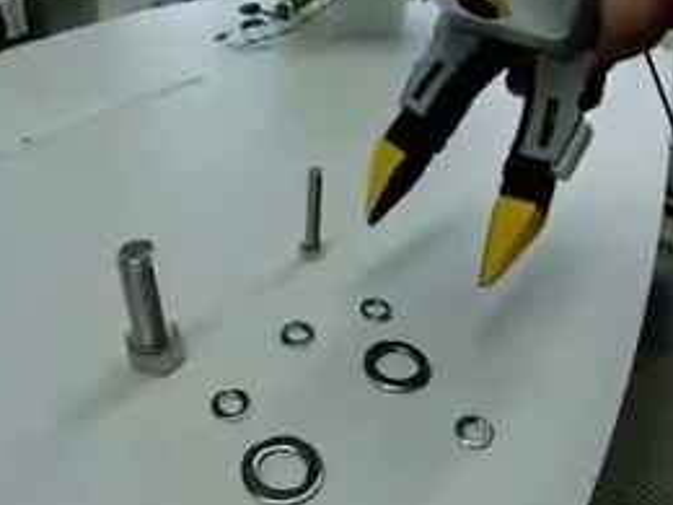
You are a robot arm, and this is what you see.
Relative to the camera, the small bolt at x=314, y=200 sits at a depth of 33.2 centimeters.
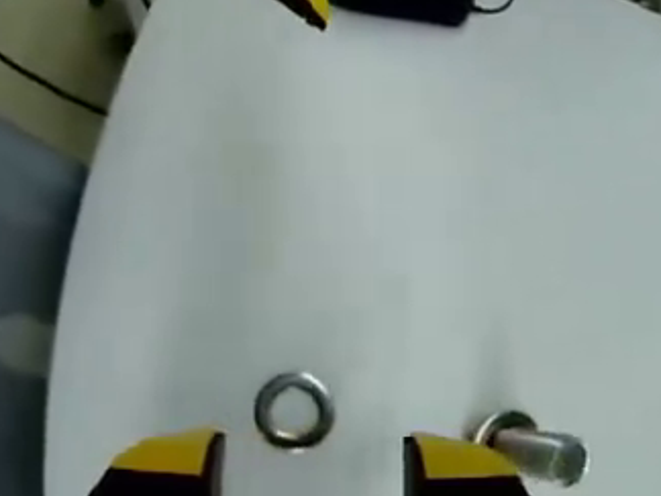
Relative to the camera, the spot at x=639, y=237 sits at a depth of 22.1 centimeters.
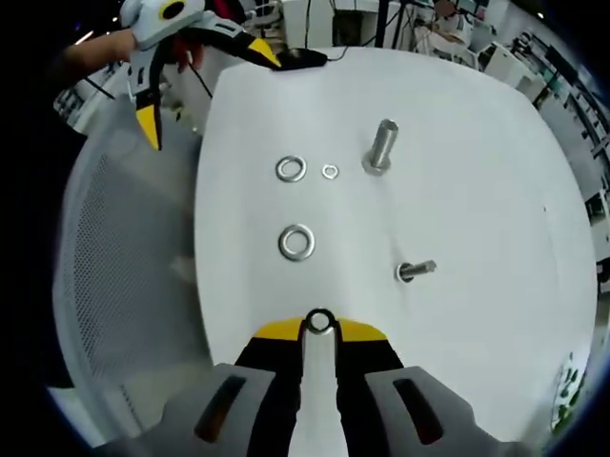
Relative to the camera, the large bolt at x=381, y=147 sits at a depth of 17.5 centimeters.
